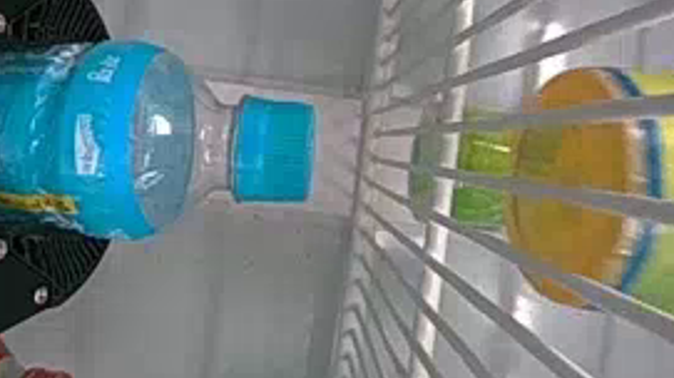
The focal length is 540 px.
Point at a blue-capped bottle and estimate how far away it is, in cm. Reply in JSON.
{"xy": [85, 140], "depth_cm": 14.3}
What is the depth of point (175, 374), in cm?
39.6
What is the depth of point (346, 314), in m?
0.371
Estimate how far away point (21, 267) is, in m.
0.139
